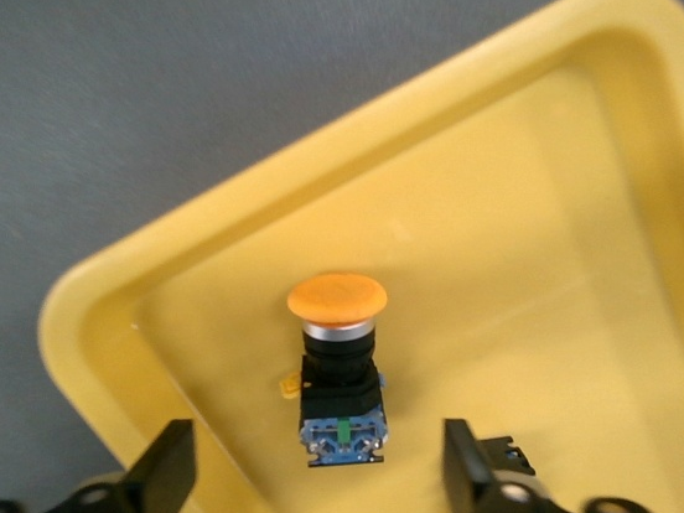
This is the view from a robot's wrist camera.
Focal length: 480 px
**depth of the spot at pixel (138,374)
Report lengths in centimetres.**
approx. 19.9 centimetres

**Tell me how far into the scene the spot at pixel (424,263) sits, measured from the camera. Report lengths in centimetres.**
approx. 20.9 centimetres

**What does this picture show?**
A push-button switch with an orange cap lies in a yellow tray on a dark grey surface, with black gripper fingers at the bottom edge.

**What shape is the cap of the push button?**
It is a rounded, mushroom-like dome.

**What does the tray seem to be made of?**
Smooth plastic

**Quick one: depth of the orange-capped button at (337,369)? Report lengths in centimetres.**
approx. 18.4 centimetres

